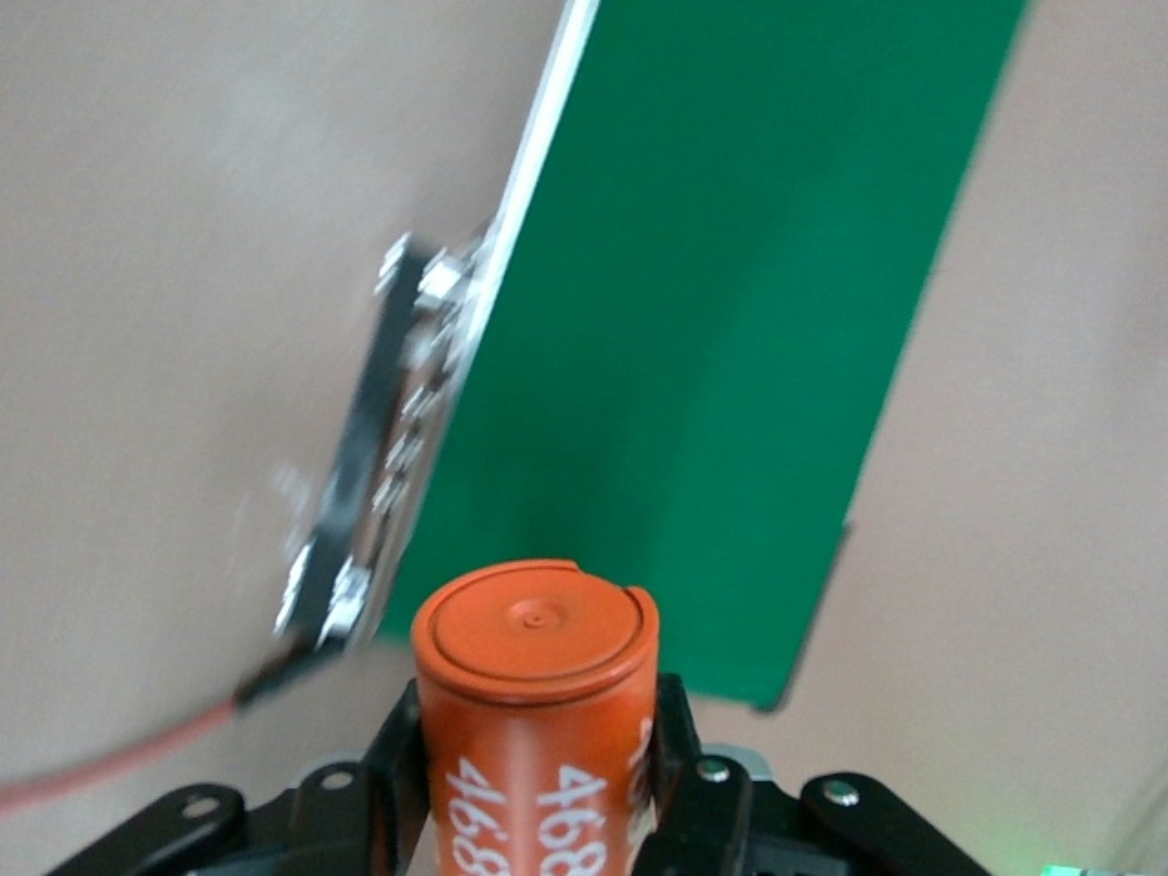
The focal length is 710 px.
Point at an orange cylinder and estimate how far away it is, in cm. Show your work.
Pixel: (537, 652)
Endpoints: (422, 718), (652, 718)
Size in pixels = 652 − 422 = 230 px
Real size ≈ 4.4 cm
Depth = focal length × real size ÷ size in pixels = 710 × 4.4 ÷ 230 = 13.6 cm
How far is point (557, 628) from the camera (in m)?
0.139
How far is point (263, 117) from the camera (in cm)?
23.7
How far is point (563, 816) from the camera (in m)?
0.131
